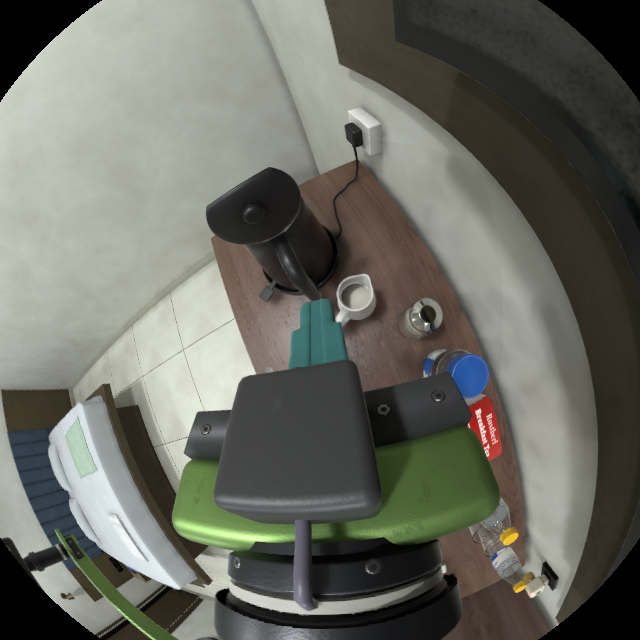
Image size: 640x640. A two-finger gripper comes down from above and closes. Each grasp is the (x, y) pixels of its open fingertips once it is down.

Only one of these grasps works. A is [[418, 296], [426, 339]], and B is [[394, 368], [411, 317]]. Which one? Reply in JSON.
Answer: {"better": "A", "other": "finger_hits_object"}

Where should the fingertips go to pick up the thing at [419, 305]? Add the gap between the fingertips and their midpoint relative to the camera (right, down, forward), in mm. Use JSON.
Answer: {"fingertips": [[410, 298], [433, 336]], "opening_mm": 75, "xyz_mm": [168, -4, 358]}

